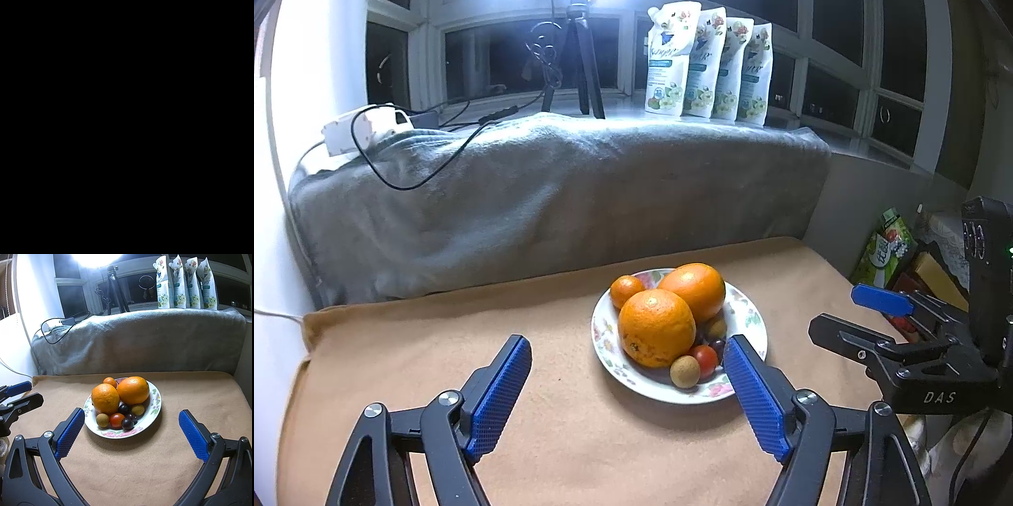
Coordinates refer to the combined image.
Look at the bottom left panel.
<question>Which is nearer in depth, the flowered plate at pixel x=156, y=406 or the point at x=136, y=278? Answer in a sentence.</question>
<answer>Of the flowered plate at pixel x=156, y=406 and the point at x=136, y=278, nearest the camera position is the flowered plate at pixel x=156, y=406.</answer>
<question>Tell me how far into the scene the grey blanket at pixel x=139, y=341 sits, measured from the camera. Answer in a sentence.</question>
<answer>From the lens, the grey blanket at pixel x=139, y=341 is about 30.1 centimetres away.</answer>
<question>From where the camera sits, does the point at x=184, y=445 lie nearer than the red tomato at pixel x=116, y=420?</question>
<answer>Yes.</answer>
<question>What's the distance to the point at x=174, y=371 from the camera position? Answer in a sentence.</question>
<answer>The point at x=174, y=371 sits 33.0 centimetres from the camera.</answer>
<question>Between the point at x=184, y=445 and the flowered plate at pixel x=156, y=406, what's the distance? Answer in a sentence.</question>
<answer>The 3D distance between the point at x=184, y=445 and the flowered plate at pixel x=156, y=406 comes to 9.8 centimetres.</answer>
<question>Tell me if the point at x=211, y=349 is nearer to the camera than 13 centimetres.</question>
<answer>No.</answer>
